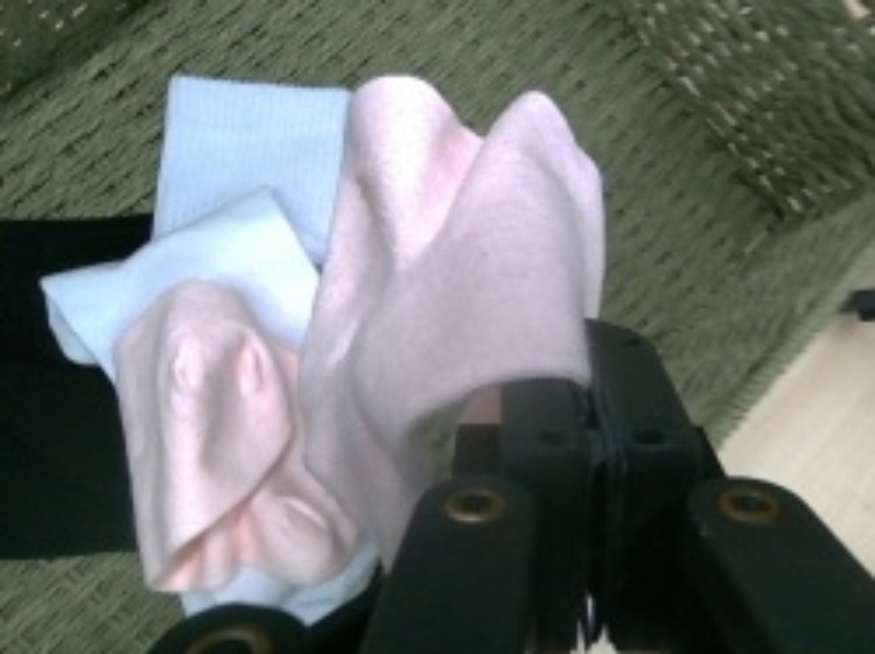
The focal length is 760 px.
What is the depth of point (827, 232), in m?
0.280
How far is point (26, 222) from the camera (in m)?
0.269
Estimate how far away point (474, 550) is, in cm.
6.5
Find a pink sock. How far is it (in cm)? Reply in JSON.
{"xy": [236, 508], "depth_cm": 23.3}
